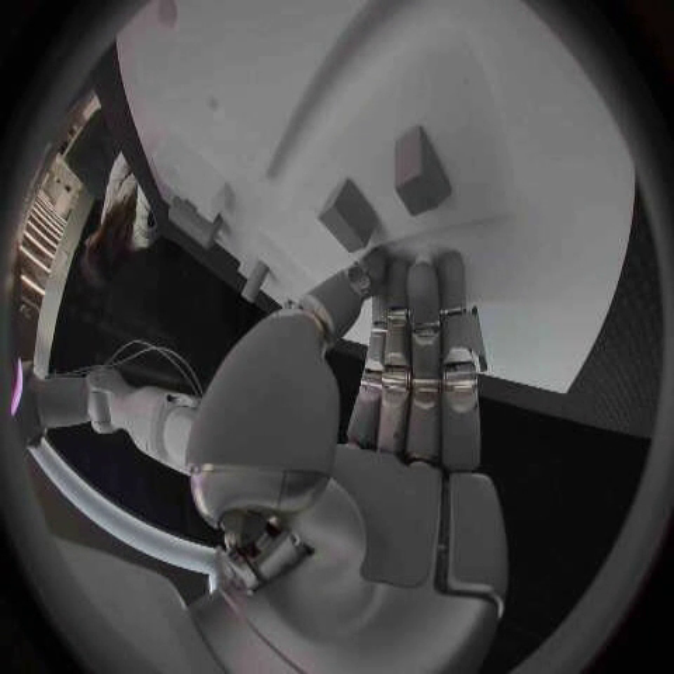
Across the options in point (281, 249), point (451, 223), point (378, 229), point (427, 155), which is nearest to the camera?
point (427, 155)

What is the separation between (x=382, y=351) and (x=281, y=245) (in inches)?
4.62

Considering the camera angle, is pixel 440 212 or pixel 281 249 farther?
pixel 281 249

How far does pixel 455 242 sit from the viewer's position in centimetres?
7.5

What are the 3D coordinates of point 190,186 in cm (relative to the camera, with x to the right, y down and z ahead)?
(-11.8, -9.5, 10.5)

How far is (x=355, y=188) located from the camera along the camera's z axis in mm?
70

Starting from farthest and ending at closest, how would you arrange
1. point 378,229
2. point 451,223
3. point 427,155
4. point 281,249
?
point 281,249 > point 378,229 > point 451,223 > point 427,155

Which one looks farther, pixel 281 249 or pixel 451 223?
pixel 281 249

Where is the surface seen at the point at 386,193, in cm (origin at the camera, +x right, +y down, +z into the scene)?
(1.8, -4.6, 6.6)

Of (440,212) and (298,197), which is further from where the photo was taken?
(298,197)

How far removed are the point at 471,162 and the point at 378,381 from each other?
3.49 inches

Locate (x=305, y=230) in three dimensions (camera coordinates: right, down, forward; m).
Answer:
(-0.024, -0.059, 0.123)

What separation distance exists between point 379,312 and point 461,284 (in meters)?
0.05

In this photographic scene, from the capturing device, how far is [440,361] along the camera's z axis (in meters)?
0.08

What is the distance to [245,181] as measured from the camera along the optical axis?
0.341 feet

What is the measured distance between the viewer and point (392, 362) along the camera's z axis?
0.10 meters

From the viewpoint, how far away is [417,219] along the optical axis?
0.07 meters

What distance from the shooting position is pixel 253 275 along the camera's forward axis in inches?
7.19

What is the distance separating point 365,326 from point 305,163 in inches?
7.05

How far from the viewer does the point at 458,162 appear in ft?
0.14

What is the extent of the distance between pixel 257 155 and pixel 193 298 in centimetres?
114.8

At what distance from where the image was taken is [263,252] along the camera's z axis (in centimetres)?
16.8

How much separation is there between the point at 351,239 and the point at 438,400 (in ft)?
0.23
